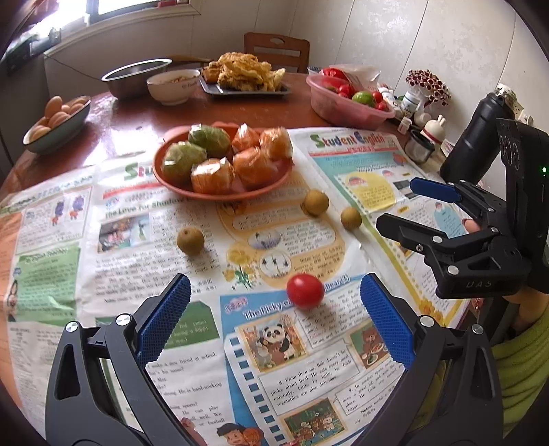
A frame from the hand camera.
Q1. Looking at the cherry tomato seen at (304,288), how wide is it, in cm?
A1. Somewhere near 2.9 cm.

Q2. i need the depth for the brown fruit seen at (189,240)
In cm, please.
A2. 16.0 cm from the camera.

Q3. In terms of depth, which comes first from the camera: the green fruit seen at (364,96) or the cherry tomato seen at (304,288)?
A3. The cherry tomato, it seems.

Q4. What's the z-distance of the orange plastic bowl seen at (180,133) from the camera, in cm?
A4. Depth: 23.5 cm.

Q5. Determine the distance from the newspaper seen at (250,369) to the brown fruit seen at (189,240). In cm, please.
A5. Around 11.0 cm, point to point.

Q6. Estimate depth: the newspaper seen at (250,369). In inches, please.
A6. 4.9 in or so.

